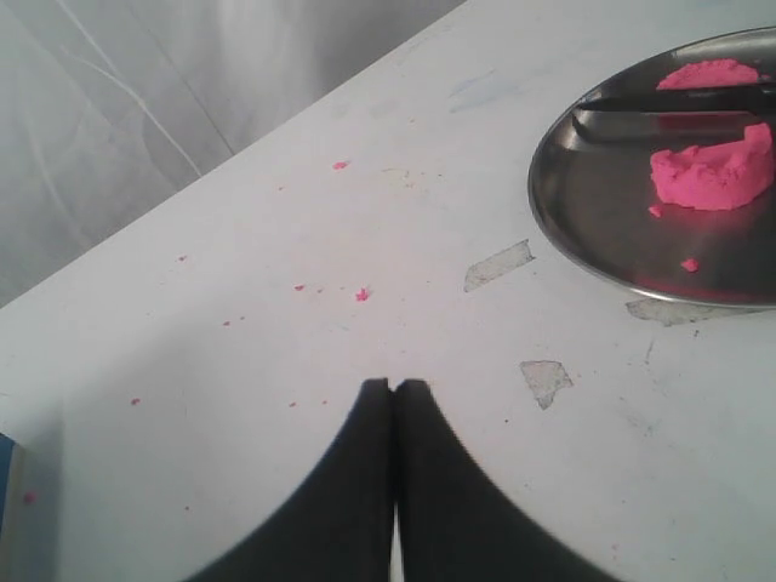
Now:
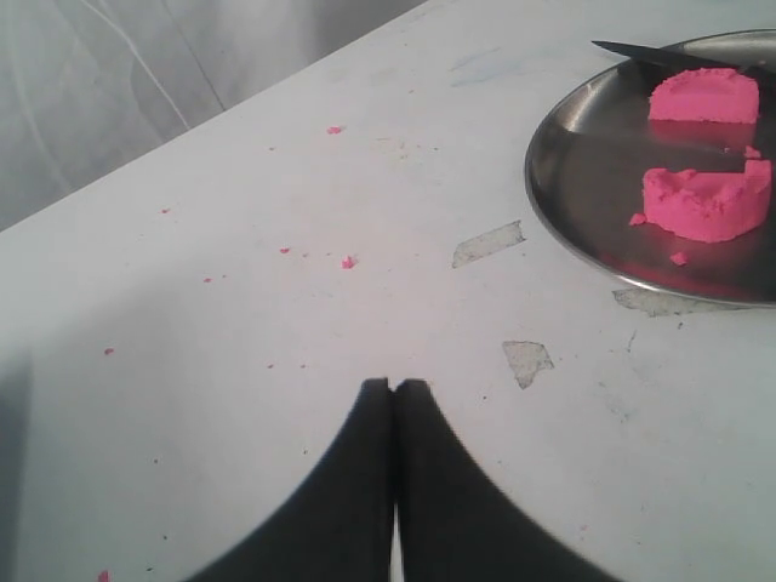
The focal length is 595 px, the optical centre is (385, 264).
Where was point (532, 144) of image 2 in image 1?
[534, 163]
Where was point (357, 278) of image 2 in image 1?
[371, 309]
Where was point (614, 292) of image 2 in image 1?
[626, 305]
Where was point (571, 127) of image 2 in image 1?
[570, 145]
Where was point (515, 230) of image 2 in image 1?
[524, 250]
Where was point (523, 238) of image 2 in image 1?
[532, 256]
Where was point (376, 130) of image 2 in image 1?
[380, 162]
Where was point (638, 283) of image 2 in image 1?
[649, 293]
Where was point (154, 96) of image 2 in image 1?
[165, 148]
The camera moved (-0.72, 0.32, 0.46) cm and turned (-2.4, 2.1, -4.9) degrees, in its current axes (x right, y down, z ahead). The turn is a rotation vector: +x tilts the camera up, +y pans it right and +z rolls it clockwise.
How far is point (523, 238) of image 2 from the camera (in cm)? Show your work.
Match in image 1: (532, 256)
Lens distortion: small
Corrected for the turn = (532, 256) rotated by (2.4, -2.1, 4.9) degrees = (510, 243)
Parallax in x = 510 - 523 = -13 px
Pixels from centre = 510 - 385 = 125 px
Depth = (focal length · move right - pixels from centre · move ahead) / parallax = (595 · (-0.72) - 125 · 0.46) / (-13) = (-428.4 - 57.5) / (-13) = -485.9 / (-13) = 37.4 cm
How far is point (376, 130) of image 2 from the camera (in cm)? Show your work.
Match in image 1: (380, 162)
Lens distortion: small
Corrected for the turn = (380, 162) rotated by (2.4, -2.1, 4.9) degrees = (368, 135)
Parallax in x = 368 - 376 = -8 px, too small to triangulate
Estimated depth ≈ 51.8 cm
